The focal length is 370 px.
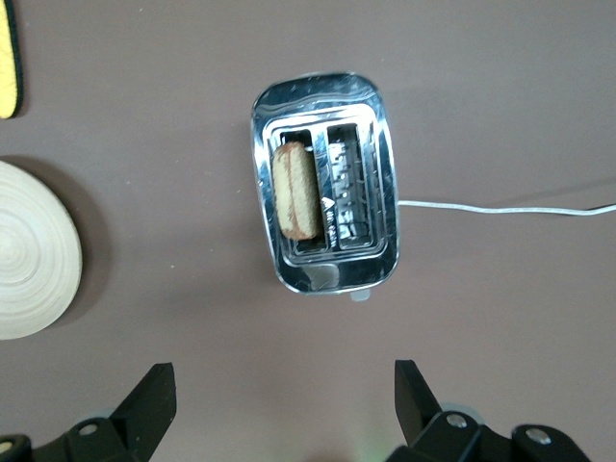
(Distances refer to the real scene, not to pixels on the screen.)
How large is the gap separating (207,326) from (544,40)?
0.701 meters

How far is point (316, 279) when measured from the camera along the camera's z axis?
0.439 metres

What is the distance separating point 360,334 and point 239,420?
276 mm

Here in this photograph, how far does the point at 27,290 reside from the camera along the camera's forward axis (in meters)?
0.627

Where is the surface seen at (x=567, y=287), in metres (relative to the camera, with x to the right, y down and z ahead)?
(0.428, 0.091, 0.614)

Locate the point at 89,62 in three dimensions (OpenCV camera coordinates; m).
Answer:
(-0.346, -0.267, 0.576)

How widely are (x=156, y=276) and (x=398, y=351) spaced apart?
43.7cm

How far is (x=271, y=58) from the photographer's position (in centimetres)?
56.7

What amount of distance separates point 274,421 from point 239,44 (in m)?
0.641

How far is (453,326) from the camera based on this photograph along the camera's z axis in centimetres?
63.3

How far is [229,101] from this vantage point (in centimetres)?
58.0

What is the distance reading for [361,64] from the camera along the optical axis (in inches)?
22.18

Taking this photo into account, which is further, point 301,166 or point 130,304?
point 130,304

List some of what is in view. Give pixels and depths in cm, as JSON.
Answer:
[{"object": "toaster", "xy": [321, 273], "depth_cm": 43.7}]

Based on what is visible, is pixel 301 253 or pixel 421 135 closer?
pixel 301 253

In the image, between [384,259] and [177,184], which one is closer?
[384,259]

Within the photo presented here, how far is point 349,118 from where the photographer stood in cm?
40.3

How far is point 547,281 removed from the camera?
24.17 inches
